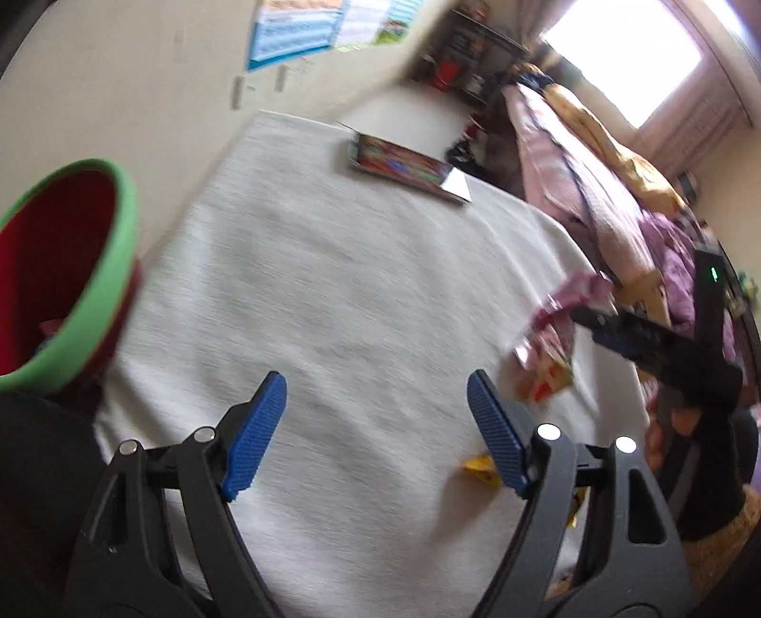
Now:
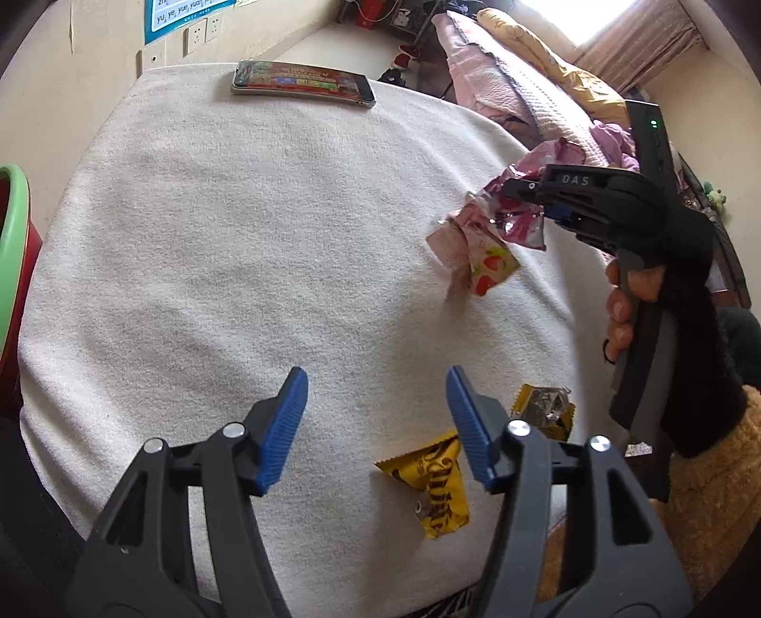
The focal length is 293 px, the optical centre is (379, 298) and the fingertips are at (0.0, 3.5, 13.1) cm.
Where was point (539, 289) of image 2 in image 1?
[581, 394]
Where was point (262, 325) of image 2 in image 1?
[375, 397]
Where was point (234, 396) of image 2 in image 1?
[345, 448]
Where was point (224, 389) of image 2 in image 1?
[337, 442]
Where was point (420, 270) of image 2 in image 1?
[495, 368]
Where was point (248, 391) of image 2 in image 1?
[358, 446]
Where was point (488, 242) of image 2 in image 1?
[552, 353]
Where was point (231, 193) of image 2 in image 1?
[355, 276]
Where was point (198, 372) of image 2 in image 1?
[317, 426]
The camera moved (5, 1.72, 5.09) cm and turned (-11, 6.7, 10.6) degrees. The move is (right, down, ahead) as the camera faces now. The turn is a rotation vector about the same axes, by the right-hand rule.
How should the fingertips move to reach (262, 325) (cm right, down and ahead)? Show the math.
In image 1: (375, 397)
Lens distortion: too large to triangulate
Depth: about 15.7 cm
Right of the camera: about -6.6 cm
Down from the camera: about 1.5 cm
From the fingertips = (right, down, depth) - fingertips = (-6.6, 1.5, 15.7) - (0.0, 3.5, 13.1) = (-6.6, -2.0, 2.6) cm
Would closing now pinch that exact spot? no
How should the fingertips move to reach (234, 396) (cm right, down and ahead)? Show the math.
In image 1: (345, 448)
Lens distortion: too large to triangulate
Depth: about 13.7 cm
Right of the camera: about -7.7 cm
Down from the camera: about 5.2 cm
From the fingertips = (right, down, depth) - fingertips = (-7.7, 5.2, 13.7) - (0.0, 3.5, 13.1) = (-7.7, 1.7, 0.6) cm
Would closing now pinch that exact spot? no
